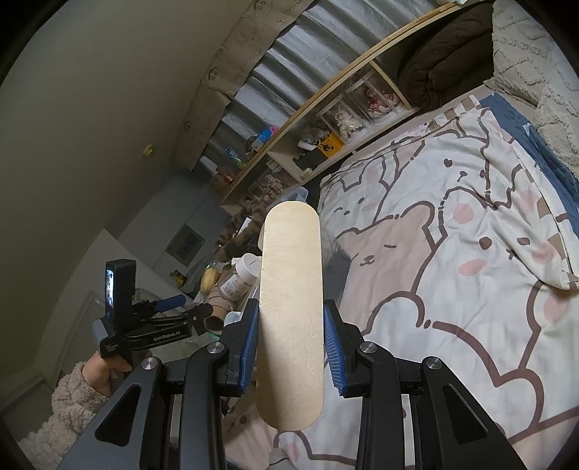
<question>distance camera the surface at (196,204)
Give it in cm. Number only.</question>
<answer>233.2</answer>
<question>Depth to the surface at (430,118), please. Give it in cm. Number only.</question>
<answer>51.9</answer>
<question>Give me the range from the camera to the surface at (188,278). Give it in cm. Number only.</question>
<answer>170.6</answer>
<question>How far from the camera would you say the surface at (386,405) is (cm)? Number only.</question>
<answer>5.0</answer>
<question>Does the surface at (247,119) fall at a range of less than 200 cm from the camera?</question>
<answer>yes</answer>
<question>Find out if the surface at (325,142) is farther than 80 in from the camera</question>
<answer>no</answer>
